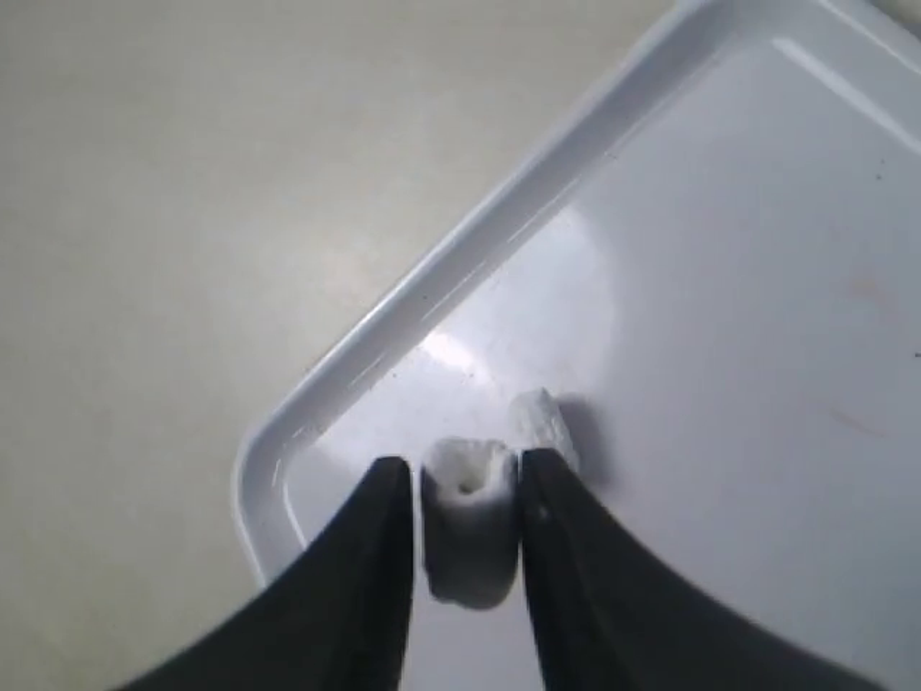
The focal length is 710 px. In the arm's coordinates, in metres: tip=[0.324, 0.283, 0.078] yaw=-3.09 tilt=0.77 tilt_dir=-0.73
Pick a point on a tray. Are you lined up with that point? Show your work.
Tray: pixel (749, 259)
Going straight down, the gripper lands at: (467, 513)
Offset right in the image ≈ 0.029 m
Offset up in the image ≈ 0.060 m
Image right, in the arm's axes = (cos(yaw), sin(yaw)) = (cos(-3.09), sin(-3.09)) = (-0.999, -0.052)
Image up, in the arm's axes = (-sin(yaw), cos(yaw)) = (0.052, -0.999)
Move = offset right × image right + offset up × image up = 0.029 × (-0.999, -0.052) + 0.060 × (0.052, -0.999) = (-0.026, -0.061) m
Goal = tip + move = (0.324, 0.283) + (-0.026, -0.061) = (0.298, 0.222) m
Distance to move = √((-0.026)² + (-0.061)²) = 0.066 m
Lined up (within 0.02 m)? 0.066 ≥ 0.02, so no
